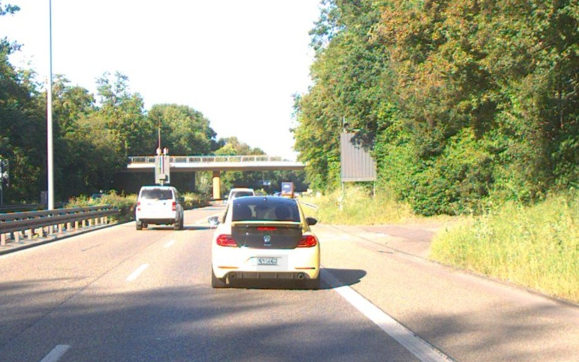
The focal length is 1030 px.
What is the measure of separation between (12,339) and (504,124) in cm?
2267

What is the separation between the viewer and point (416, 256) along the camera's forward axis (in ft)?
88.0

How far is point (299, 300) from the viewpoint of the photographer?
1528 centimetres

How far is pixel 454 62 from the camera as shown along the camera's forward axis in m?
29.5

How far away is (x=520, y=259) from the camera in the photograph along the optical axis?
1857 centimetres

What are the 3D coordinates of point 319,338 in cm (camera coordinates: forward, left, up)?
(1128, -32, -165)

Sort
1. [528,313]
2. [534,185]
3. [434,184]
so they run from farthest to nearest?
1. [434,184]
2. [534,185]
3. [528,313]

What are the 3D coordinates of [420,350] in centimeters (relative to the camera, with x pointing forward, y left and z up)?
(1051, -132, -163)

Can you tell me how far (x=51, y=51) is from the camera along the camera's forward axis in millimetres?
42882

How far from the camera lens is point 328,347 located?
1061cm

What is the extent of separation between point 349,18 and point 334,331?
50.6m

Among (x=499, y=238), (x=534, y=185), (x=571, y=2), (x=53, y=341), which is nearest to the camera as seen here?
(x=53, y=341)

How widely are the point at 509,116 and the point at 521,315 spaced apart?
17.5 meters

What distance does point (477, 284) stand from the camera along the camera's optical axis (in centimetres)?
1845

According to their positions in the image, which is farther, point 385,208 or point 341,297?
point 385,208

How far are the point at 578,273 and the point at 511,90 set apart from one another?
46.1 ft

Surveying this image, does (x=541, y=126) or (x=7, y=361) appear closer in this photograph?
(x=7, y=361)

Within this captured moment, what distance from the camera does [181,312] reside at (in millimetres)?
13581

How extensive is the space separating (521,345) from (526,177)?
18.8 meters

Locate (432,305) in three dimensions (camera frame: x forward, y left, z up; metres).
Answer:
(14.80, -2.03, -1.69)

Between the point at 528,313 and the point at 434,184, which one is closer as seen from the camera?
the point at 528,313

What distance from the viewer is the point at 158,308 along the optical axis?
45.7ft

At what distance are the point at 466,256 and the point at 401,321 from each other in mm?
9695
